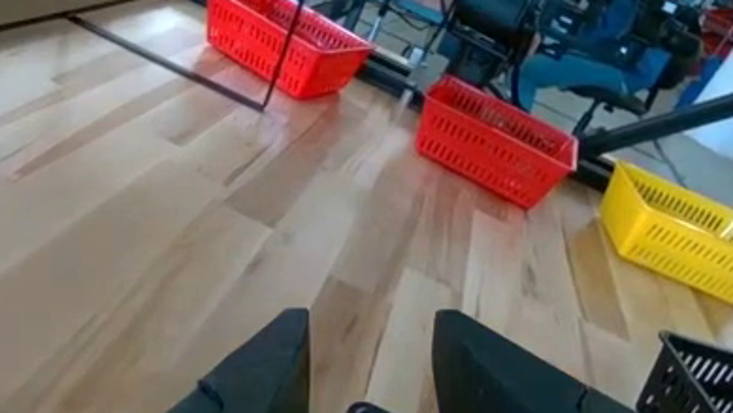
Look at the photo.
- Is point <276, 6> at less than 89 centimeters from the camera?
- yes
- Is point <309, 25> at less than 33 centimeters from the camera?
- no
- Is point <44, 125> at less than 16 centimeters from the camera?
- no
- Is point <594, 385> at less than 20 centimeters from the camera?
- no
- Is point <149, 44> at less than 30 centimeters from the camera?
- no
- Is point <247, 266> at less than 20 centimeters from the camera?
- no
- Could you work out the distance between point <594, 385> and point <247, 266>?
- approx 23.0 centimeters
